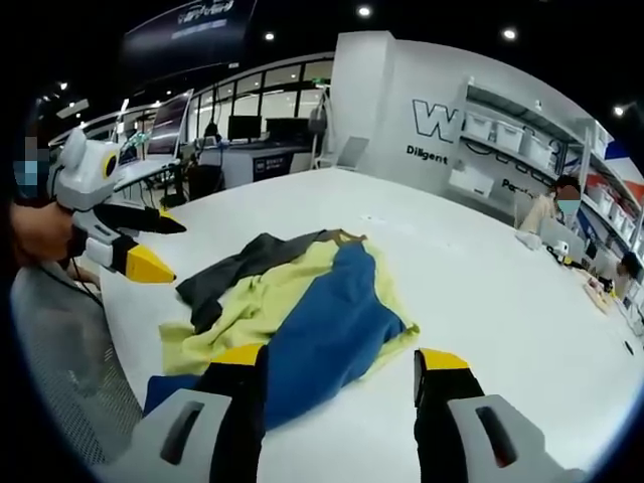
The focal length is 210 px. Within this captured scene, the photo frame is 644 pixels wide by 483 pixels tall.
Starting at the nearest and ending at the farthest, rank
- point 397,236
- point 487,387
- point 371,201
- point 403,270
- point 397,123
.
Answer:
point 487,387 → point 403,270 → point 397,236 → point 371,201 → point 397,123

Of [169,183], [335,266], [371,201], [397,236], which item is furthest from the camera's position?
[169,183]

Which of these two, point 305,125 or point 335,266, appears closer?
point 335,266

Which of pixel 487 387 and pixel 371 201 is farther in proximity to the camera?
pixel 371 201

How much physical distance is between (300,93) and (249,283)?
3969 mm

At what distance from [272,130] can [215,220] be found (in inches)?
141.42

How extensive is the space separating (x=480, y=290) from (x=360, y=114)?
8.087ft

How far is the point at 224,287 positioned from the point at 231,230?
18.3 centimetres

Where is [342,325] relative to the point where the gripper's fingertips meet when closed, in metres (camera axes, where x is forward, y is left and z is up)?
(0.093, 0.001, -0.024)

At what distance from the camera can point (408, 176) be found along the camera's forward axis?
2447 millimetres

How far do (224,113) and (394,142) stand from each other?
13.787 ft

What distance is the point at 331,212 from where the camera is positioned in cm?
55.5

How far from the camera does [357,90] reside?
6.579ft

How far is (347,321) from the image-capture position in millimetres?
226

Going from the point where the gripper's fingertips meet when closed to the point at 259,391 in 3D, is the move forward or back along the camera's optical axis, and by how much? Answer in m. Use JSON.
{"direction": "back", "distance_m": 0.052}

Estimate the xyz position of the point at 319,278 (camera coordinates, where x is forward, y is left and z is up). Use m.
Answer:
(0.288, 0.019, -0.036)

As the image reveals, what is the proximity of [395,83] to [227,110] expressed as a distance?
3965mm

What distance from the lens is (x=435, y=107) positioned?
6.235 feet

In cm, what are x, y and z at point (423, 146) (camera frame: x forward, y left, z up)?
(219.6, -108.5, 127.5)

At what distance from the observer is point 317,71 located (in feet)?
8.780

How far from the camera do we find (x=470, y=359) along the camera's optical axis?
0.207m

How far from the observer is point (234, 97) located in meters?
3.552

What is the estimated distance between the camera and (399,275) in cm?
35.3

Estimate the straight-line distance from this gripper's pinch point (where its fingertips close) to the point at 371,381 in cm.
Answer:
10.3

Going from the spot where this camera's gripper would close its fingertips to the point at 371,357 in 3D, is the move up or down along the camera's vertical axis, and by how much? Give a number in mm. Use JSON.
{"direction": "down", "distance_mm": 52}

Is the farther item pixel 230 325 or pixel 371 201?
pixel 371 201

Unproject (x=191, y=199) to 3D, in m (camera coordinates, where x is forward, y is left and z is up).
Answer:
(2.292, 1.860, 0.682)
